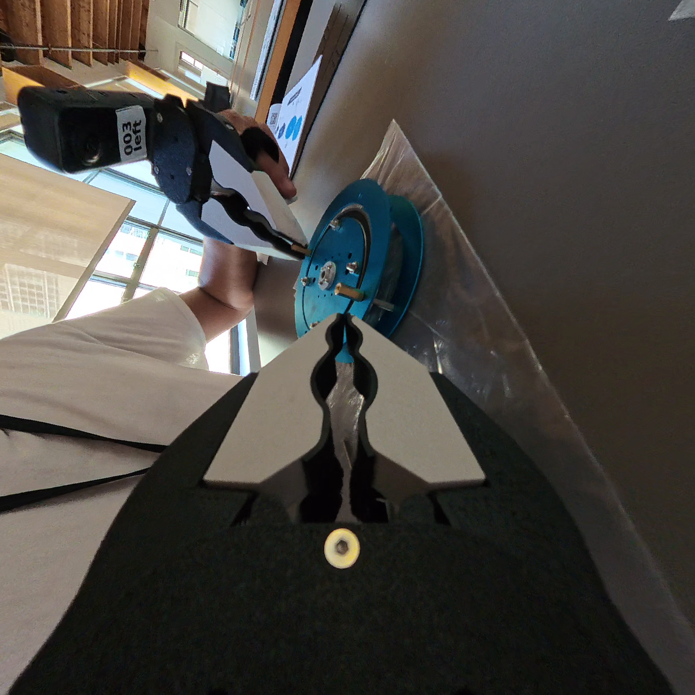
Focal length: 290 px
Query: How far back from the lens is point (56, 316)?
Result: Looks like 195.4 centimeters.
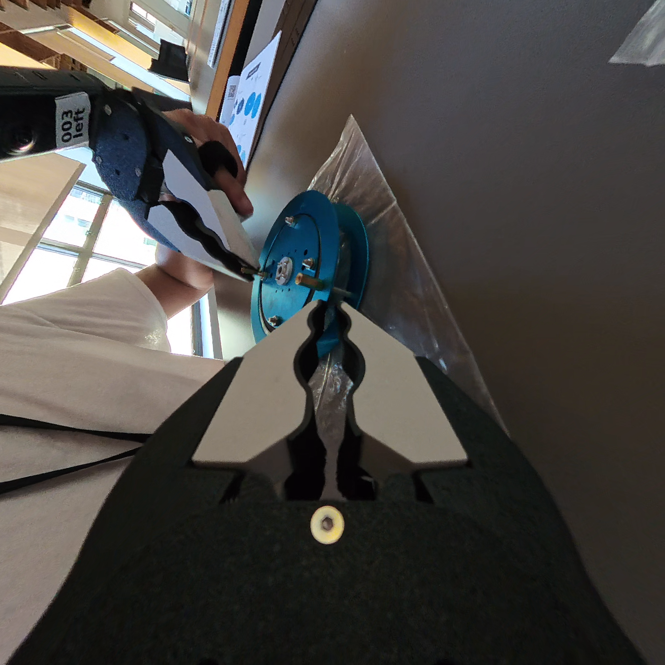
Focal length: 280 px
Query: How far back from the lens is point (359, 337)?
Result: Looks like 10.6 centimeters.
